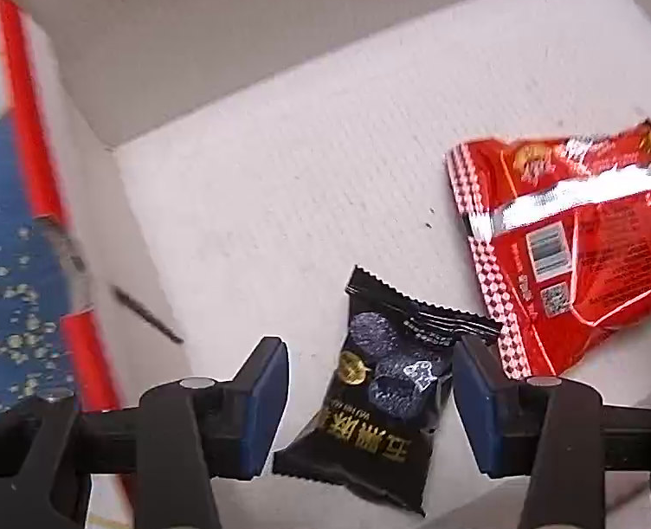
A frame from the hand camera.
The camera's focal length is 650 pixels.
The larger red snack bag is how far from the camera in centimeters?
21.6 centimeters
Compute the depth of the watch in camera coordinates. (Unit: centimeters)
no watch in view
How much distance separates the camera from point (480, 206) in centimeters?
24.3 centimeters
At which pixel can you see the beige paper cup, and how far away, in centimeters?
not visible
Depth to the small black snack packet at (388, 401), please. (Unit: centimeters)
21.2 centimeters
